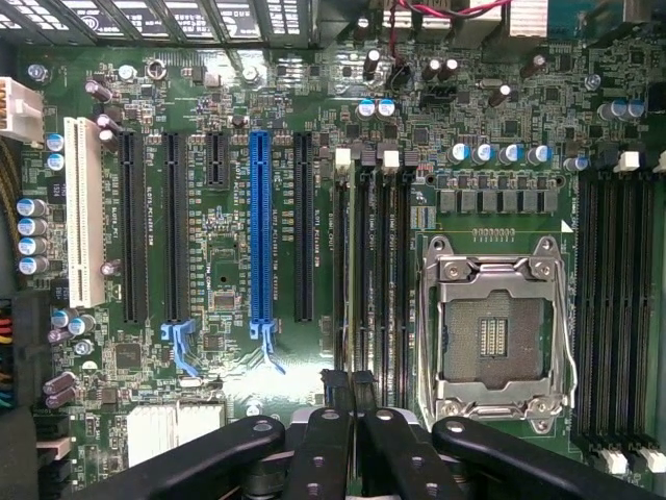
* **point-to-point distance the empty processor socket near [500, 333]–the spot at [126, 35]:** 0.230 m.
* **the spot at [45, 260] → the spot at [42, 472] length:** 0.101 m.
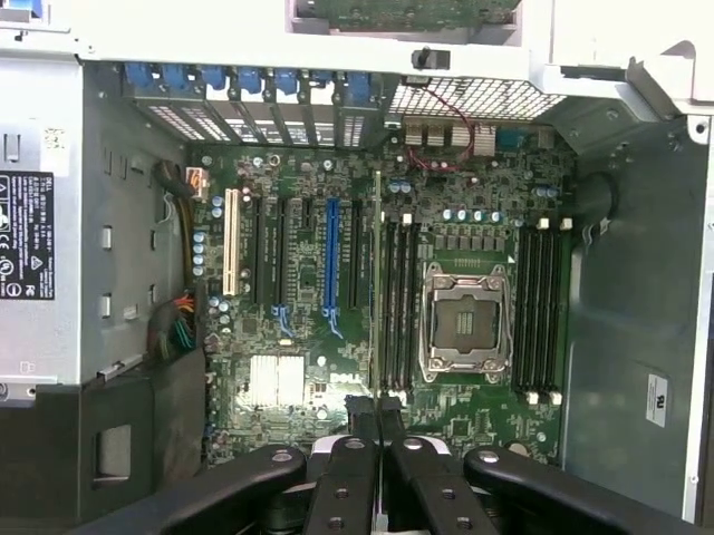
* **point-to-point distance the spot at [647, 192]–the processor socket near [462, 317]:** 0.162 m.
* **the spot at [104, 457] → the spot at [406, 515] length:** 0.218 m.
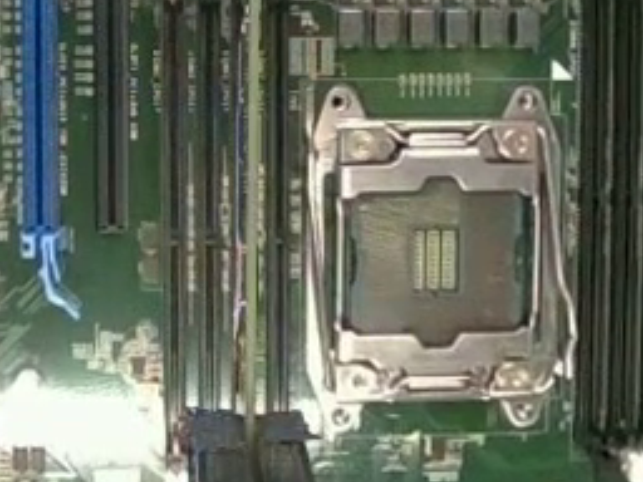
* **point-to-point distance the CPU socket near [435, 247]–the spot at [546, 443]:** 0.071 m.
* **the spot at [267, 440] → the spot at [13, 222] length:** 0.167 m.
